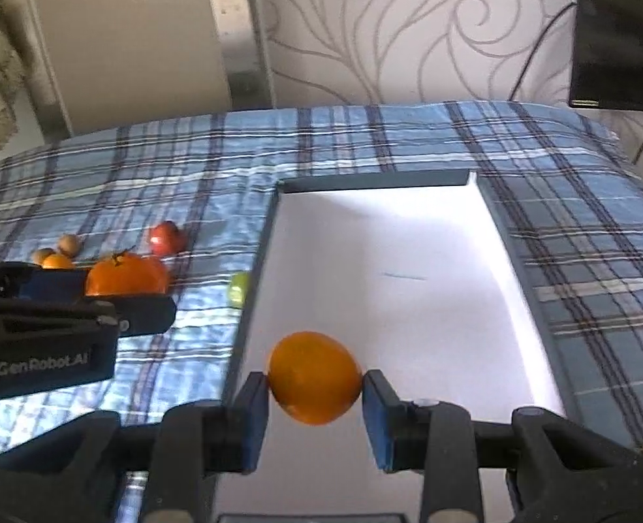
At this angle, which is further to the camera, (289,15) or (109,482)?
(289,15)

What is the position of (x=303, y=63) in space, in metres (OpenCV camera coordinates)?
(-0.026, -0.302, 0.697)

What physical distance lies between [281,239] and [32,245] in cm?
29.3

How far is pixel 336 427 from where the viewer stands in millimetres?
258

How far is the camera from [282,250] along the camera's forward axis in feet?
1.22

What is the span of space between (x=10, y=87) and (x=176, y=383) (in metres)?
0.61

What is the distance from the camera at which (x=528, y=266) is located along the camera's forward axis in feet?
1.15

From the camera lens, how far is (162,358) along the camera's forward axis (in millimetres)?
316

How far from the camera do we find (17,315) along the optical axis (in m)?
0.14

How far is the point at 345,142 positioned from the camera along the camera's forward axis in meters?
0.55

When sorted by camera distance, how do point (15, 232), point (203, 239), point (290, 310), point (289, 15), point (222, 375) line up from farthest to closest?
point (289, 15) > point (15, 232) > point (203, 239) > point (290, 310) > point (222, 375)

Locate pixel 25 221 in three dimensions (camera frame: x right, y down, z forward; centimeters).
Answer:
(-35.3, -4.9, 50.0)

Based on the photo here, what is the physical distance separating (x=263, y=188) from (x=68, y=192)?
0.846ft

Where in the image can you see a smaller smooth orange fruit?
(315, 378)

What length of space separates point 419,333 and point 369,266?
0.262ft

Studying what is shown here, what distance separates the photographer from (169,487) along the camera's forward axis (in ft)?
0.21

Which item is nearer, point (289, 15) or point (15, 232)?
point (15, 232)

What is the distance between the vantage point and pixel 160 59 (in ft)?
2.10
